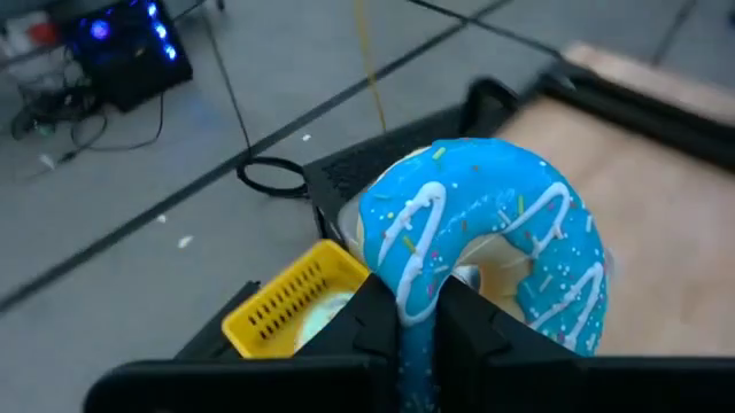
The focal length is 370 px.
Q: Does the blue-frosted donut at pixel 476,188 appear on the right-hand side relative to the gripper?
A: yep
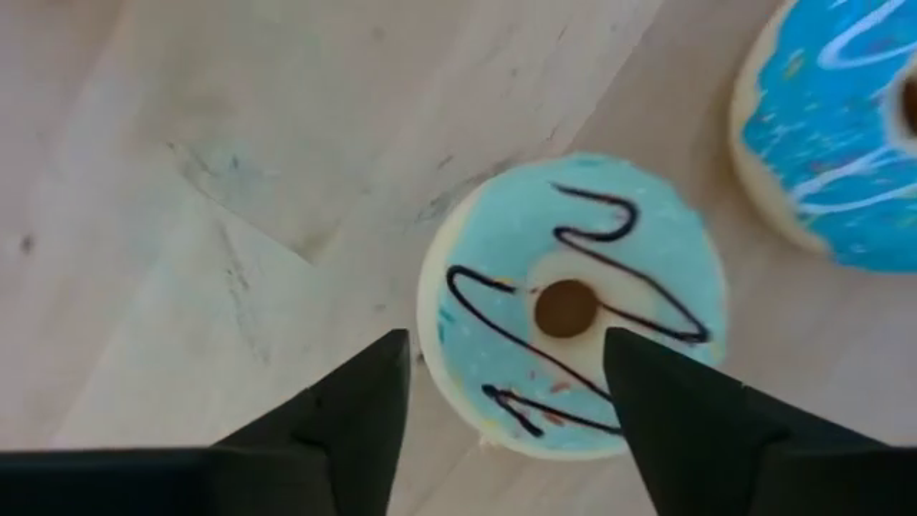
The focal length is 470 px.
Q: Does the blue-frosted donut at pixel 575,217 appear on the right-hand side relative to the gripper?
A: yep
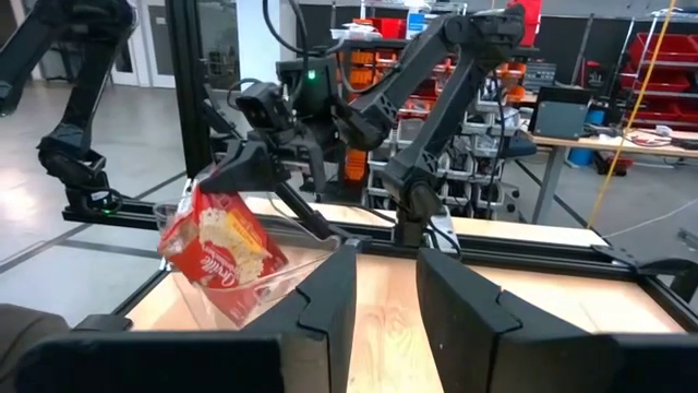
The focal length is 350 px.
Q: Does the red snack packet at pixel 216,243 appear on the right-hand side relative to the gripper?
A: nope
